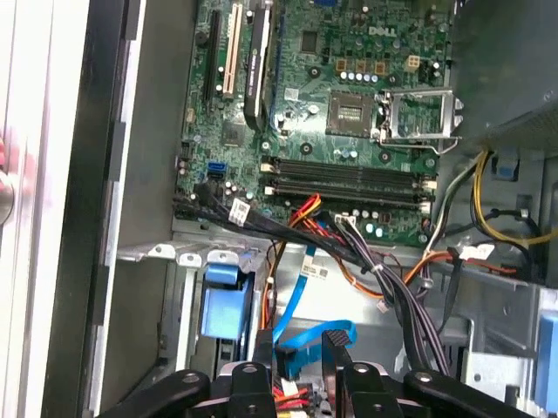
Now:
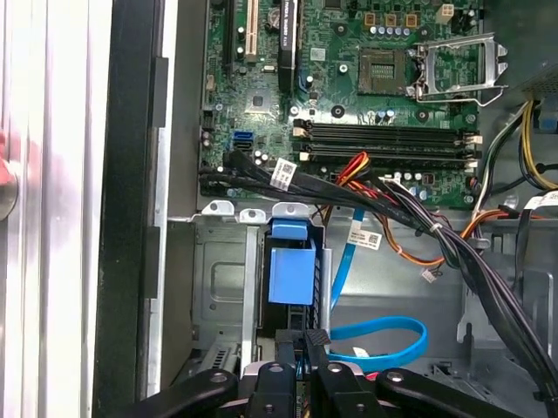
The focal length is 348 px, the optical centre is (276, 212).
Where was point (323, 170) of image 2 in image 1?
[287, 203]
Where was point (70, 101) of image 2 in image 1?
[65, 122]
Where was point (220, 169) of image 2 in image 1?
[192, 197]
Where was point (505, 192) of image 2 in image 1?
[459, 233]
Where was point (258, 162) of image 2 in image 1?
[228, 192]
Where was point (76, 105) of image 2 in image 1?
[70, 127]
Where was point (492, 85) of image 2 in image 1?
[448, 136]
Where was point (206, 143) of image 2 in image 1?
[181, 171]
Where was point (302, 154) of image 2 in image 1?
[267, 189]
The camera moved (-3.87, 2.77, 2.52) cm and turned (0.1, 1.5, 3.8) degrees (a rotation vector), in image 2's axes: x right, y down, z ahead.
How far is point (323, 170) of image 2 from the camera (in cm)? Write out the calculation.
Match in image 1: (287, 203)
Lens distortion: small
Without the rotation = (287, 203) rotated by (-0.1, -1.5, -3.8) degrees = (277, 203)
Shift in x = 277 − 323 = -46 px
Pixels from centre = 277 − 276 = 1 px
Depth = (focal length × move right − pixels from centre × move ahead) / shift = (348 × (-3.87) − 1 × 2.52) / (-46) = (-1346.76 − 2.52) / (-46) = -1349.28 / (-46) = 29.3 cm
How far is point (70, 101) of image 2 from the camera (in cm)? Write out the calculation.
Match in image 1: (65, 122)
Lens distortion: small
Without the rotation = (65, 122) rotated by (-0.1, -1.5, -3.8) degrees = (47, 136)
Shift in y = 136 − 101 = 35 px
Pixels from centre = 136 − 212 = -76 px
Depth = (focal length × move down − pixels from centre × move ahead) / shift = (348 × 2.77 − (-76) × 2.52) / 35 = (963.96 − (-191.52)) / 35 = 1155.48 / 35 = 33.0 cm
